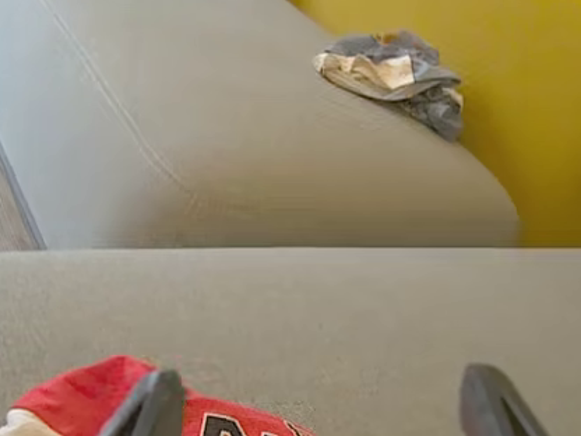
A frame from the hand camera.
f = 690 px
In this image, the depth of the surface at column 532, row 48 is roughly 97.8 cm.
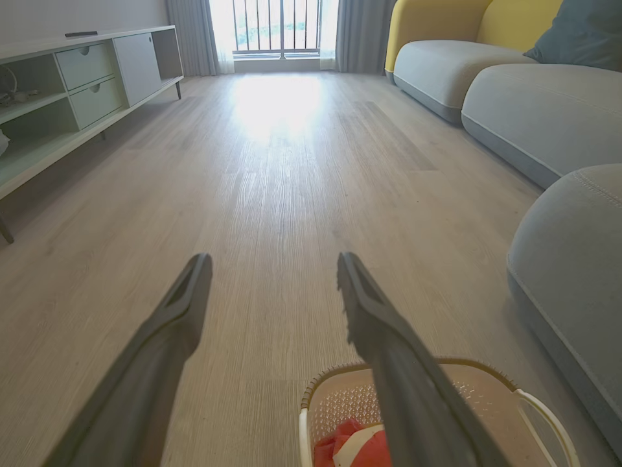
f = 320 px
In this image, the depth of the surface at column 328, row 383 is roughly 44.7 cm.
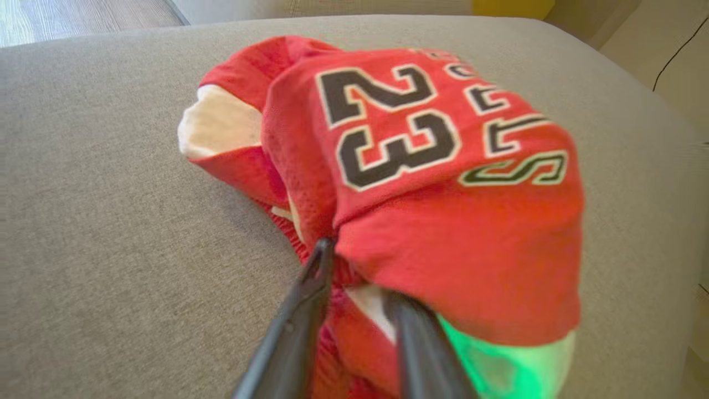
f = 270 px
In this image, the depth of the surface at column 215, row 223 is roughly 14.2 cm.
